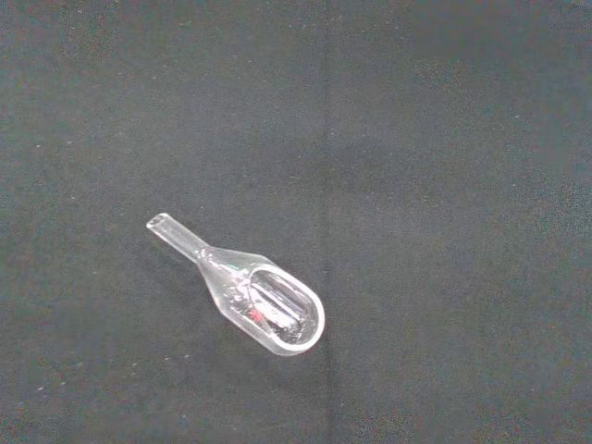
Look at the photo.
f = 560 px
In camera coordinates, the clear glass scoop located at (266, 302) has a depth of 0.285 m.
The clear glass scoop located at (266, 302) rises 0.026 m from the table.
